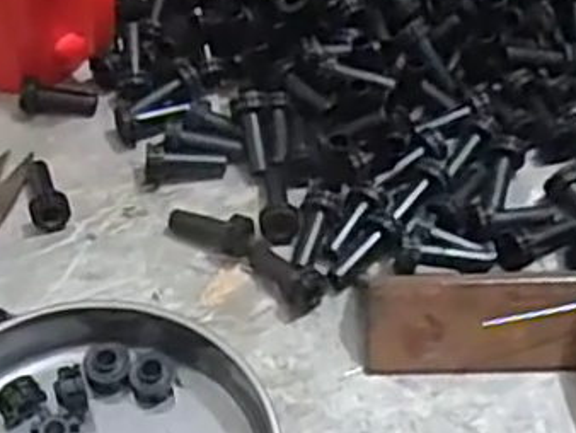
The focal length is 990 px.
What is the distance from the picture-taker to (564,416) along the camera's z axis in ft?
1.272

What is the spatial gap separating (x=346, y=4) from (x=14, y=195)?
0.627 feet

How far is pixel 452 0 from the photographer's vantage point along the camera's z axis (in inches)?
19.87

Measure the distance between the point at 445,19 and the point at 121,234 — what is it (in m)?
0.192

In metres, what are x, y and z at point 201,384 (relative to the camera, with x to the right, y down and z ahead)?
(-0.035, 0.068, 0.392)

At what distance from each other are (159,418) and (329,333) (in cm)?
8.0

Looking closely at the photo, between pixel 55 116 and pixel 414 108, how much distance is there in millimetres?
181

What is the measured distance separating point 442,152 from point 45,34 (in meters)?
0.207

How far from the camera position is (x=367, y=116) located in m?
0.459

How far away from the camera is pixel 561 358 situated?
39.8cm

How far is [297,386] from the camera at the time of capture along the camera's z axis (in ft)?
1.297

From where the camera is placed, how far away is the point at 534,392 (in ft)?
1.298

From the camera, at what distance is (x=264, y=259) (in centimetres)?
42.5

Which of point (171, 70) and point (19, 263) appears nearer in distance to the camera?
point (19, 263)

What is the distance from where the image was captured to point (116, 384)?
15.28 inches

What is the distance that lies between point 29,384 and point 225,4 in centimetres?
23.9

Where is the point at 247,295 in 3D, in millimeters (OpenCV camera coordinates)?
(-17, 34, 424)

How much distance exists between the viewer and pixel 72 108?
1.637 feet

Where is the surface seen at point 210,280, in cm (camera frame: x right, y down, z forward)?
(-3.4, 2.8, 43.0)
